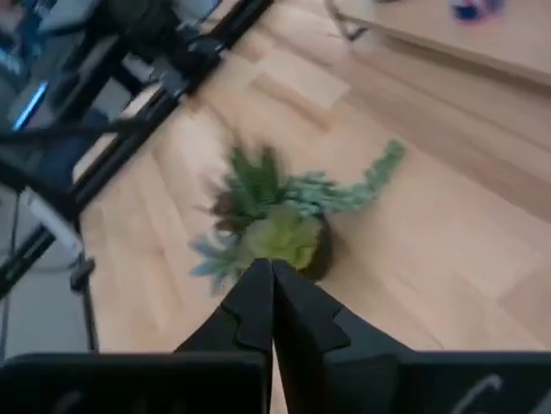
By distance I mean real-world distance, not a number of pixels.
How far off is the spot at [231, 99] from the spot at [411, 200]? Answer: Around 355 millimeters.
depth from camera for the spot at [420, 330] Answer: Around 291 millimeters.
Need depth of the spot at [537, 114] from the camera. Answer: Around 323 millimeters.
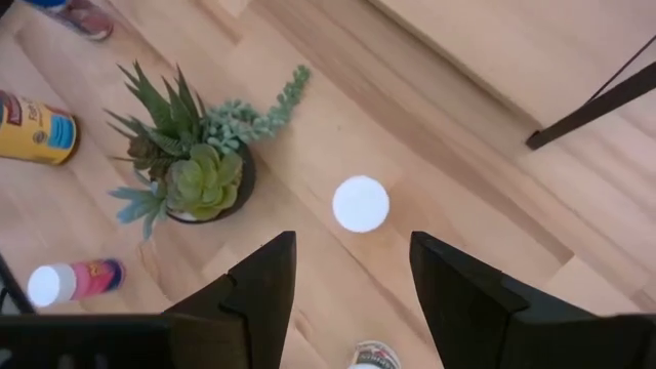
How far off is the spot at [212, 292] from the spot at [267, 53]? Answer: Around 356 millimeters.
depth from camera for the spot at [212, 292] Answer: Around 66 millimeters.
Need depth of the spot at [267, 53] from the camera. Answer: Around 374 millimeters.
